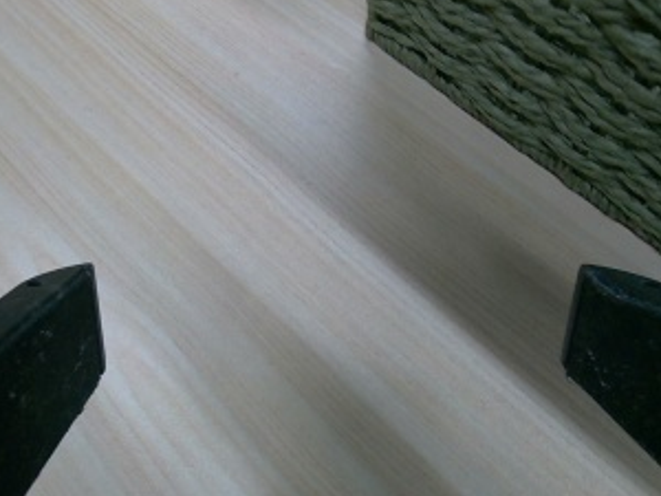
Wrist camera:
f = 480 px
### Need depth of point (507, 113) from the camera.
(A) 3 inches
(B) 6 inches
B

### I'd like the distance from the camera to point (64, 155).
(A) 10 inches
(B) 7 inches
B

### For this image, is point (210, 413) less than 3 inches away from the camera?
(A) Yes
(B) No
B

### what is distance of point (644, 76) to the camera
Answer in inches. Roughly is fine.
5 inches

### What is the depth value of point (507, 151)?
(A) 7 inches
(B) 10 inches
A

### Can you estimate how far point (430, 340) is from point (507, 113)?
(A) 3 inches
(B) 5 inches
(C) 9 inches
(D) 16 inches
A

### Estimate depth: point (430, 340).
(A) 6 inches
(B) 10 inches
A

